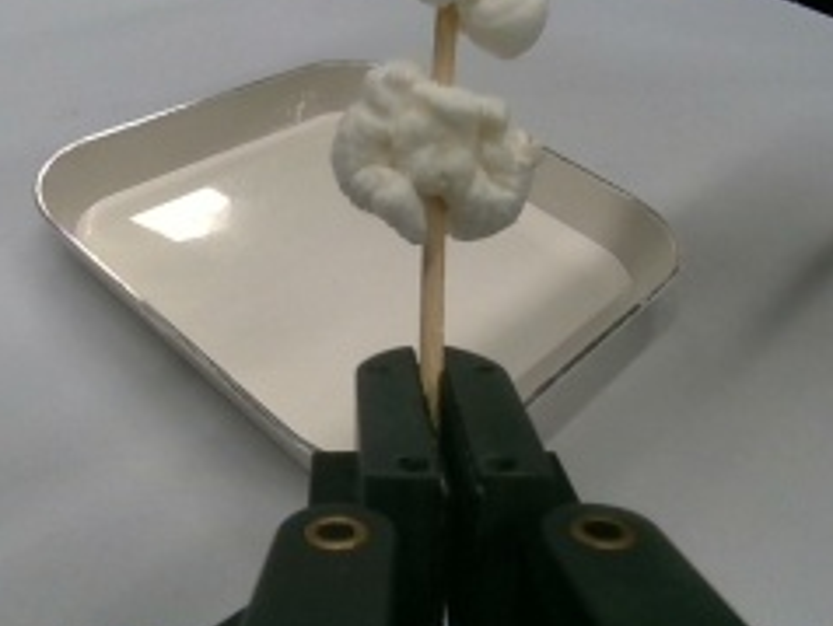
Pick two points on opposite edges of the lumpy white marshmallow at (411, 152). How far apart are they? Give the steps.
Physical size: about 3.0 cm
Edge pixels: (342, 125), (524, 198)
Size in pixels = sqrt((524 - 342)^2 + (198 - 125)^2) = 196 px
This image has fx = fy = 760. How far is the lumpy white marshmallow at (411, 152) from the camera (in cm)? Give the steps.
Depth = focal length * physical size / size in pixels = 760 * 3.0 / 196 = 11.6 cm
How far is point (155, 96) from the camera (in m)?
0.283
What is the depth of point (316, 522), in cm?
7.3
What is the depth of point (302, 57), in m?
0.321
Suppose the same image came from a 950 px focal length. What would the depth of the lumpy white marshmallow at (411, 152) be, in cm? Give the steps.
Depth = focal length * physical size / size in pixels = 950 * 3.0 / 196 = 14.5 cm
